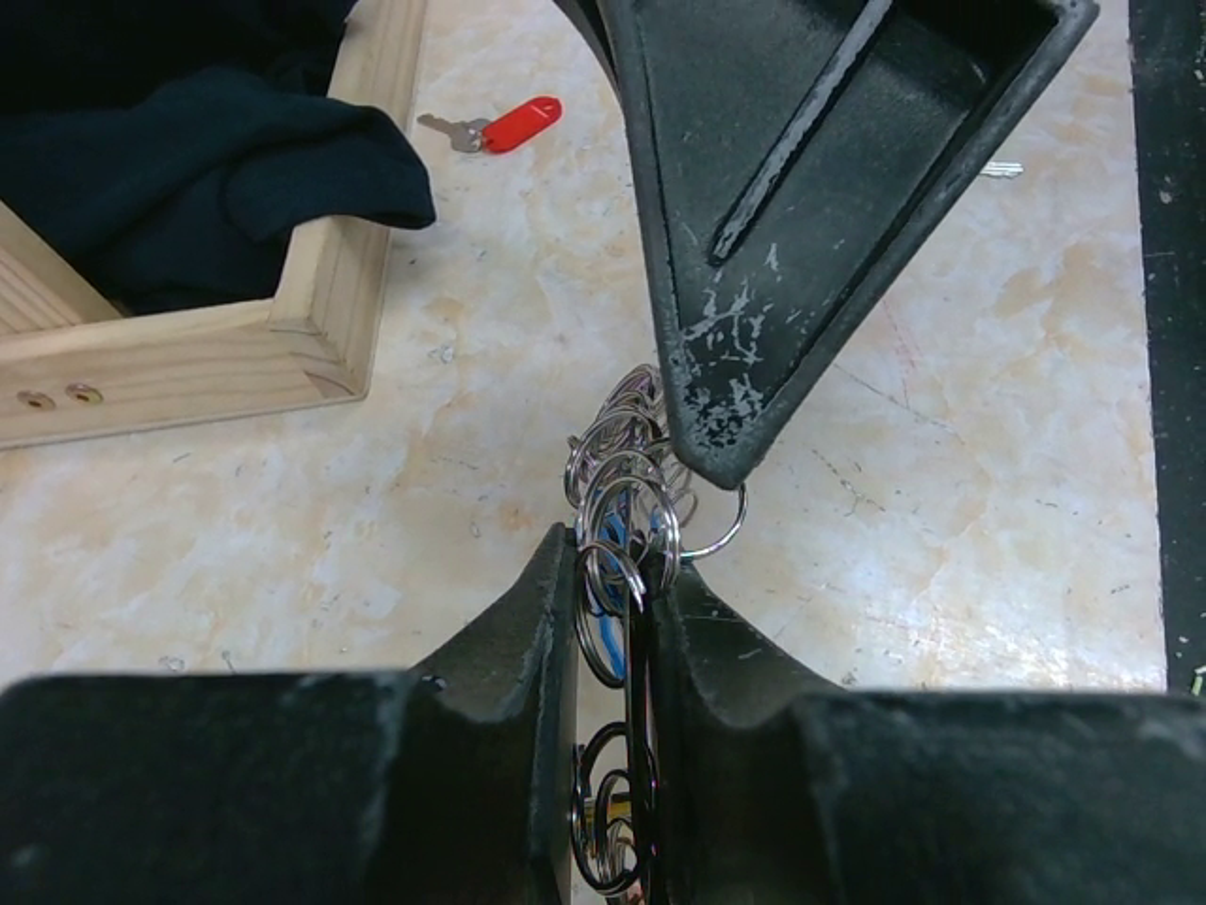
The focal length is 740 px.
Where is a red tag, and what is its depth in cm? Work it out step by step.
Position in the image: (537, 114)
Opposite edges: (483, 146), (558, 102)
Span in pixels = sqrt((558 - 483)^2 + (146 - 102)^2) = 87 px
Physical span ≈ 4.8 cm
Depth = focal length * physical span / span in pixels = 740 * 4.8 / 87 = 40.8 cm
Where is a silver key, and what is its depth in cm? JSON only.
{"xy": [462, 132], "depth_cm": 39.1}
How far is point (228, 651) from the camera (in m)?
0.257
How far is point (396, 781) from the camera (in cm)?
3.5
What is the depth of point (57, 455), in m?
0.318
